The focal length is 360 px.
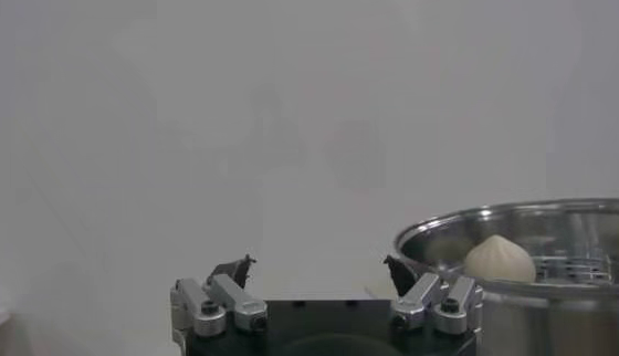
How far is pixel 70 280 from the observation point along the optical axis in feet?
2.08

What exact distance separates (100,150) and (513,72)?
2.489 feet

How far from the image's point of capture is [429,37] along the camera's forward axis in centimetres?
65.9

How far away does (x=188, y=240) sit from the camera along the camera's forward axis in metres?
0.65

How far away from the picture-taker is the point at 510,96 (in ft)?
2.26

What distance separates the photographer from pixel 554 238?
448 mm

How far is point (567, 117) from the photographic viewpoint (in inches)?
27.61

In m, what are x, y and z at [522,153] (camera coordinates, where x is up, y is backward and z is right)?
(0.048, -0.704, 0.408)

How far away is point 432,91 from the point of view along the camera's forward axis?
0.67 meters

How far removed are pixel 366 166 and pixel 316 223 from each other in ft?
0.46

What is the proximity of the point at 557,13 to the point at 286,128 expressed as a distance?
0.54 meters

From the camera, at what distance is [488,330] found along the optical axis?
0.916 ft

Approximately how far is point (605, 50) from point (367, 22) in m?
0.45

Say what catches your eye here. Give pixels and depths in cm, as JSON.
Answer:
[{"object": "steamer", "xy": [564, 307], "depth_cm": 25.0}]

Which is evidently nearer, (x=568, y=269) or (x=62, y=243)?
(x=568, y=269)

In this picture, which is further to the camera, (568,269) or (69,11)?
(69,11)

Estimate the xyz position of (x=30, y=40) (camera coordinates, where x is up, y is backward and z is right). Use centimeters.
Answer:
(22.7, -58.3, -46.1)

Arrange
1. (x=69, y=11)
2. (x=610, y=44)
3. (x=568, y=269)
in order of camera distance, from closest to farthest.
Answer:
(x=568, y=269) → (x=69, y=11) → (x=610, y=44)
